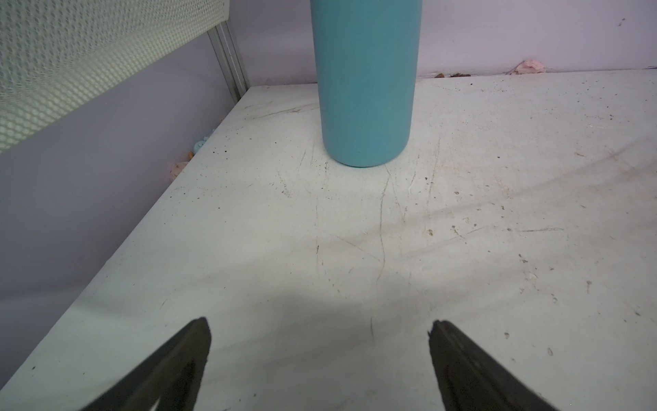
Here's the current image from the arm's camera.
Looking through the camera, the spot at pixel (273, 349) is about 16 cm away.
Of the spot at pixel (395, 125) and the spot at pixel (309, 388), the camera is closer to the spot at pixel (309, 388).
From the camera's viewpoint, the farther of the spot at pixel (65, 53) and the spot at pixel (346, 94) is the spot at pixel (346, 94).
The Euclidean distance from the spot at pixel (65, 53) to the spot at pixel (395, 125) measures 23 cm.
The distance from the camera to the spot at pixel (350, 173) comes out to 25 cm.
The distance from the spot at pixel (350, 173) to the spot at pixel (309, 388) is 18 cm.
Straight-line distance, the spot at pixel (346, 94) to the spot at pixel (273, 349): 20 cm.
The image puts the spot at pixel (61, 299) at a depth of 21 cm.
